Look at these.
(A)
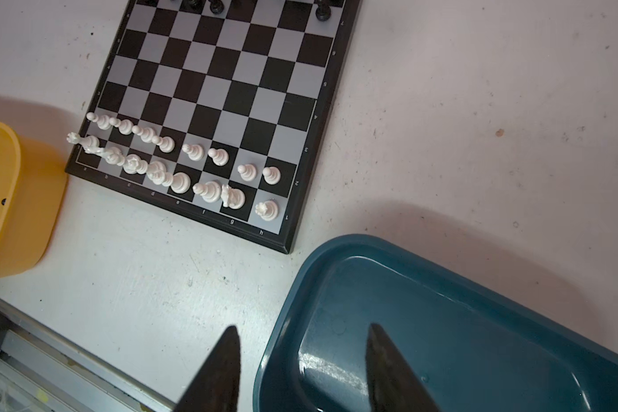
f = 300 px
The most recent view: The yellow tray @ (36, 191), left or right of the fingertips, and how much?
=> 27.8 centimetres left
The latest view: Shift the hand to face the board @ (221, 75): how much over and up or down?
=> 8.1 centimetres left and 2.8 centimetres up
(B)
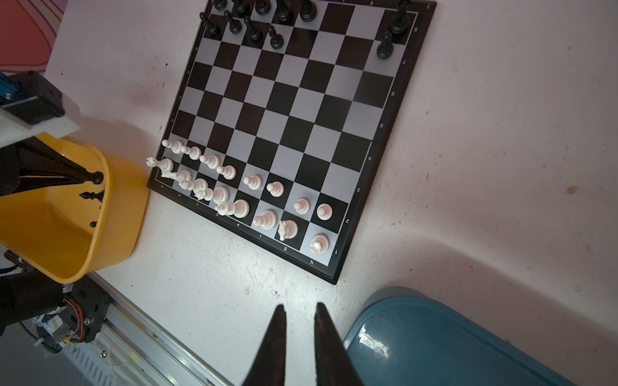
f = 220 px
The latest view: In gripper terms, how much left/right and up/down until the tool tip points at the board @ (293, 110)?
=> 0.1 centimetres left and 5.5 centimetres up
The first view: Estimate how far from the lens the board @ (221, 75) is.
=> roughly 32.4 centimetres
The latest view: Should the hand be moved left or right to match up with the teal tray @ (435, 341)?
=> right
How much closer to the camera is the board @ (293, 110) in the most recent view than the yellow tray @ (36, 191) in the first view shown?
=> 7.3 centimetres
